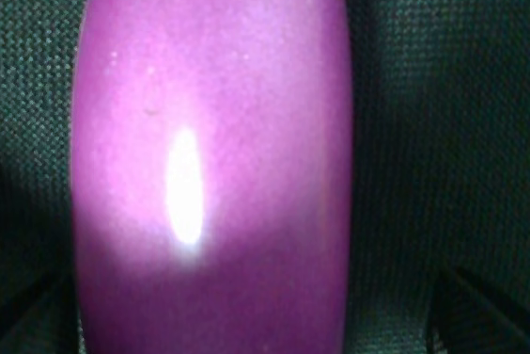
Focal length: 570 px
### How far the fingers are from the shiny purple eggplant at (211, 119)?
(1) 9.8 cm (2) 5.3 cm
2

